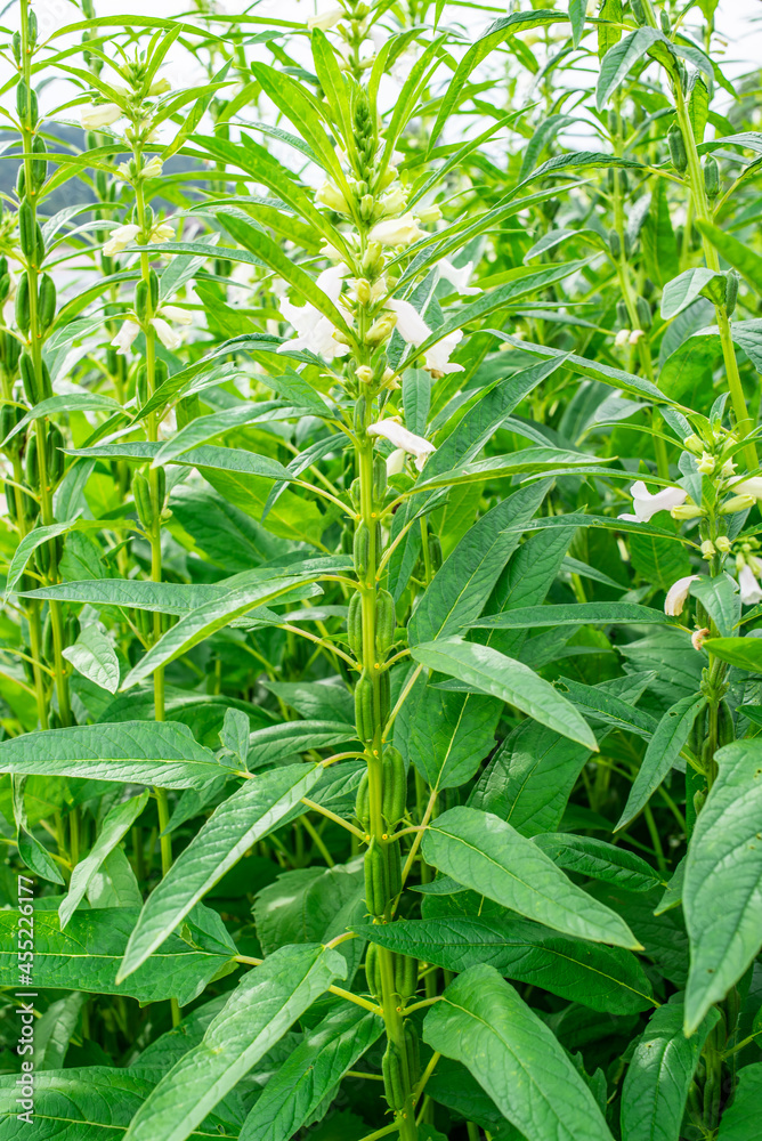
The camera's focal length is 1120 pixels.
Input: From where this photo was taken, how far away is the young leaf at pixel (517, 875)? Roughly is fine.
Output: Somewhere near 317 millimeters.
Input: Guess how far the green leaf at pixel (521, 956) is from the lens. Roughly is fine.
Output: Around 378 millimeters.
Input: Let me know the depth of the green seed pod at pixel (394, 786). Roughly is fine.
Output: Estimated at 378 millimeters.
